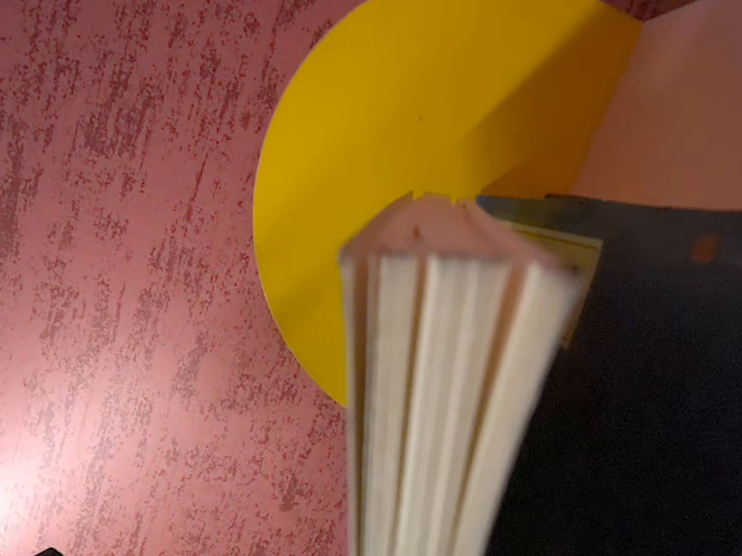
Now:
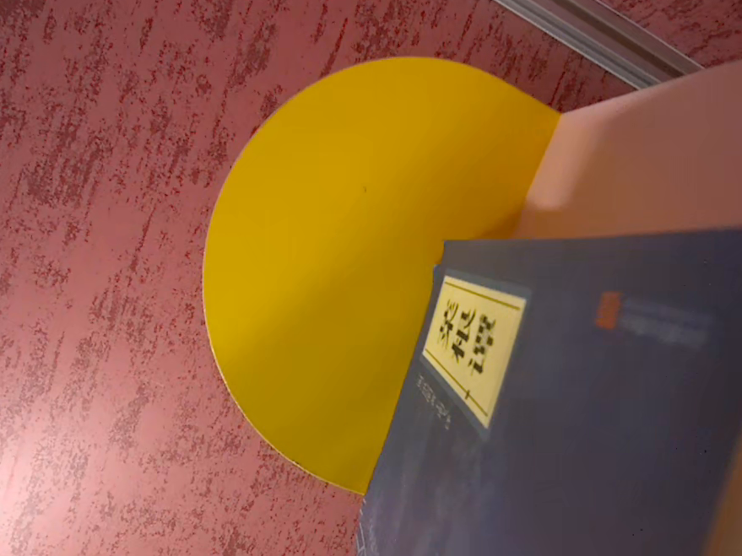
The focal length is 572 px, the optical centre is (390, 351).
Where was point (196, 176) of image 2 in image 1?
[246, 121]
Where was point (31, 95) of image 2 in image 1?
[83, 44]
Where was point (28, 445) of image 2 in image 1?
[97, 392]
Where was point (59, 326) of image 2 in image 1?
[120, 277]
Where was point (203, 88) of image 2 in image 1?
[251, 27]
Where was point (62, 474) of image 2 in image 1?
[129, 421]
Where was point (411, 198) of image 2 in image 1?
[470, 127]
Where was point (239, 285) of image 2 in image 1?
[289, 226]
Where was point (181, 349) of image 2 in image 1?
[237, 299]
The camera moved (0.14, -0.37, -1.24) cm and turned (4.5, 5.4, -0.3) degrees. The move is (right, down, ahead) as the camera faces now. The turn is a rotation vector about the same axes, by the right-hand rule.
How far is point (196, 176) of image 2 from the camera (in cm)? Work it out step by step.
Same point in image 1: (246, 121)
Lens distortion: small, but non-square pixels can throw off triangulation
Depth ≈ 54.6 cm
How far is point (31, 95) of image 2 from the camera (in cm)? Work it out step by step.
Same point in image 1: (83, 44)
Lens distortion: small, but non-square pixels can throw off triangulation
Depth ≈ 50.9 cm
